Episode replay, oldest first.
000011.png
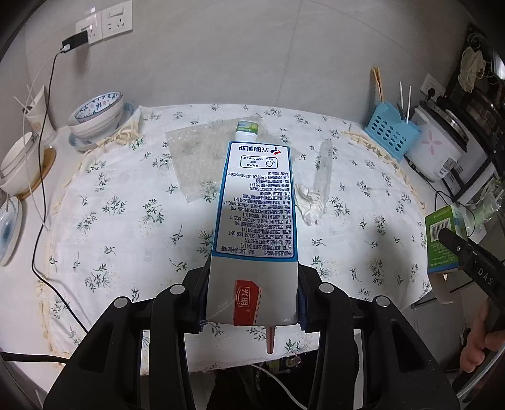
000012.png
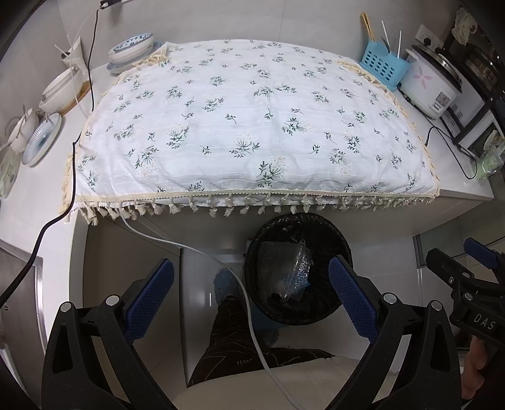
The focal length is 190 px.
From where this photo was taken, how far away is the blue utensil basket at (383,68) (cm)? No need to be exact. 39 cm
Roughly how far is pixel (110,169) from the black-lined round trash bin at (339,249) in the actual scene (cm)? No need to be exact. 55 cm
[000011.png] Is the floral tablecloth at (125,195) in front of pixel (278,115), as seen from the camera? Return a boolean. true
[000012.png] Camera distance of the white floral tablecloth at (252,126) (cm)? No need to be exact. 30 cm
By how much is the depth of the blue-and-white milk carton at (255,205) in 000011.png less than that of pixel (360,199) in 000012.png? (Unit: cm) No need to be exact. 23 cm
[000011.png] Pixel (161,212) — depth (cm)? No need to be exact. 27 cm
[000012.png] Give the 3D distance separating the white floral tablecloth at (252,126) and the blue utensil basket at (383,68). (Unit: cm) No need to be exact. 54 cm
